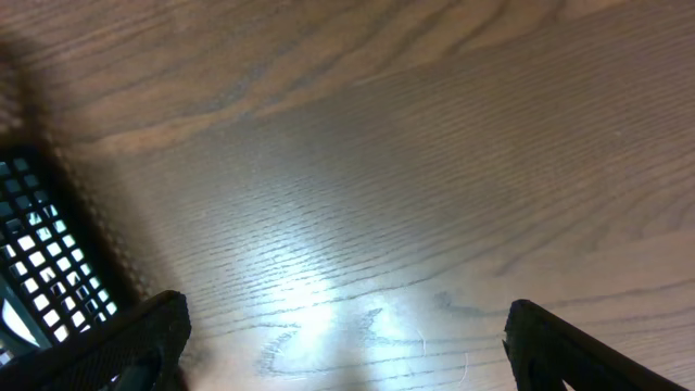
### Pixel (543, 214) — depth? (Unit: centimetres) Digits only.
27.3

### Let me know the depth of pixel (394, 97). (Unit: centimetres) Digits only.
25.0

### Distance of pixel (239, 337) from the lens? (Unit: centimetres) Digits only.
31.0

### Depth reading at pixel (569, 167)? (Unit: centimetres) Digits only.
26.2

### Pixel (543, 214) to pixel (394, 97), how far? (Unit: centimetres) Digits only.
14.8

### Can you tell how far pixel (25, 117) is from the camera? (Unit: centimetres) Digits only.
25.7

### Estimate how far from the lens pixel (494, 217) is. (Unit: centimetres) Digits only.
27.4

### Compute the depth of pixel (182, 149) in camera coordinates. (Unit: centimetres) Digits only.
26.3

